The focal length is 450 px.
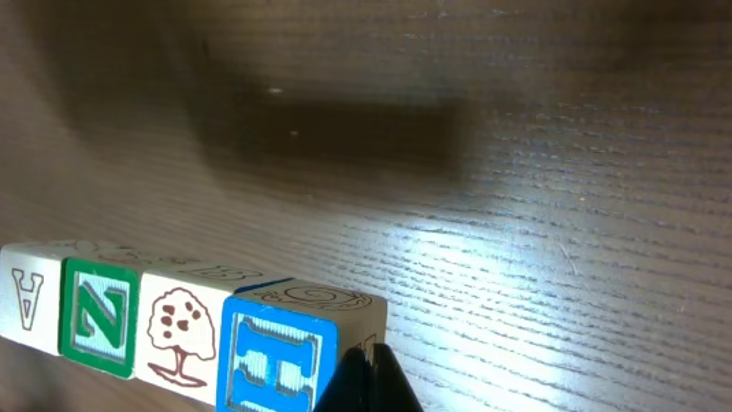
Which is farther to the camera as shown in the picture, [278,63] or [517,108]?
[278,63]

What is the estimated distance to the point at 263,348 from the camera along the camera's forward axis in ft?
0.321

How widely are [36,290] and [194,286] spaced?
0.062 m

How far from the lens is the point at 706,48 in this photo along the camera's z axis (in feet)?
0.380

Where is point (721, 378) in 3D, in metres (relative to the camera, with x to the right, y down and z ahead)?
(0.110, 0.053, 0.136)

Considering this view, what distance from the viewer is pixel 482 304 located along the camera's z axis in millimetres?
163

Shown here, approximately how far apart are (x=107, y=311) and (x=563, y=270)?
139 millimetres

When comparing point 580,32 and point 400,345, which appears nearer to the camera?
point 580,32

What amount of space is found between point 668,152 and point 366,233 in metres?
0.102

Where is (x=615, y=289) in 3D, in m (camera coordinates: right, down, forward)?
(0.080, 0.027, 0.142)

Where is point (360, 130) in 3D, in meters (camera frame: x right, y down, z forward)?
(-0.002, -0.027, 0.163)

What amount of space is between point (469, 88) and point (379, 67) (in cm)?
3.2

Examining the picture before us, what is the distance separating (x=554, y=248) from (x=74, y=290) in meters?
0.147

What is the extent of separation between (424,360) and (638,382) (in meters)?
0.075

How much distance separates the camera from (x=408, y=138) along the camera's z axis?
15.7cm

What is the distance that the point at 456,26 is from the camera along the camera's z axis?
139 millimetres

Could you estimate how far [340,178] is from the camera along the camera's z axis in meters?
0.173

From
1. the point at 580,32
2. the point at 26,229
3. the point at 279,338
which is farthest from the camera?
the point at 26,229

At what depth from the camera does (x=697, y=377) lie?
13.9 cm

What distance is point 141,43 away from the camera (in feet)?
0.642

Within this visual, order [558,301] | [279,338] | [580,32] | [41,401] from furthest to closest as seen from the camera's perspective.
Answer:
[41,401]
[558,301]
[580,32]
[279,338]

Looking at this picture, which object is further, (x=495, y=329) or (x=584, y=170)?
(x=495, y=329)

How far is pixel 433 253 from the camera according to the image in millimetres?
166
